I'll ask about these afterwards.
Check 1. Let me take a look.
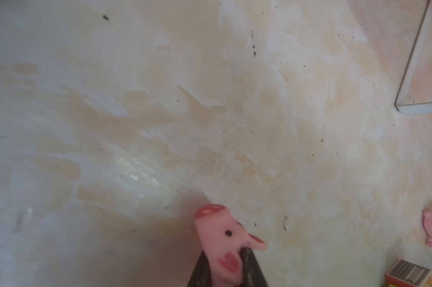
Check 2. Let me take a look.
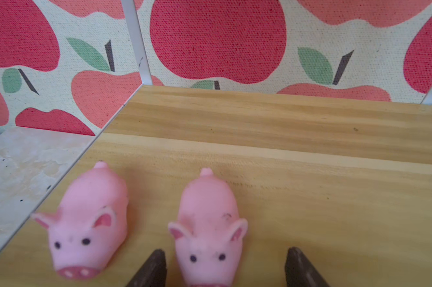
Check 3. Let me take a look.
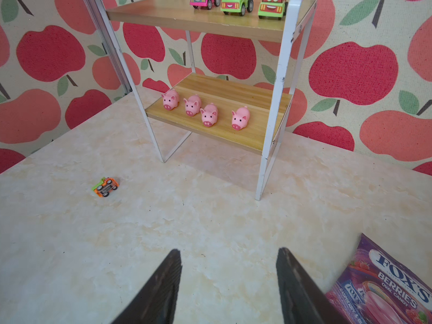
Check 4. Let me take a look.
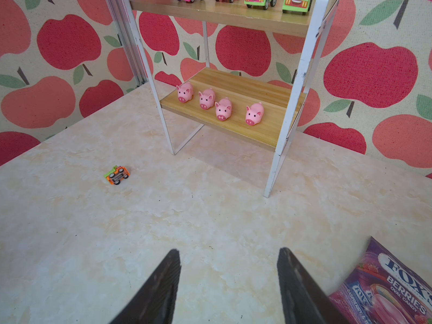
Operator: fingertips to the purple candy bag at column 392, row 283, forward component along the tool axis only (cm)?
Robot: 11 centimeters
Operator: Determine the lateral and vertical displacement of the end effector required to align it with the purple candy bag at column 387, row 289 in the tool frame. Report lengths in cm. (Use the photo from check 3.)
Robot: right by 26 centimeters, then down by 23 centimeters
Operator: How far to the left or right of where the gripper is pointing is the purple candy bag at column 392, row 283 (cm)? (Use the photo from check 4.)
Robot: right by 27 centimeters
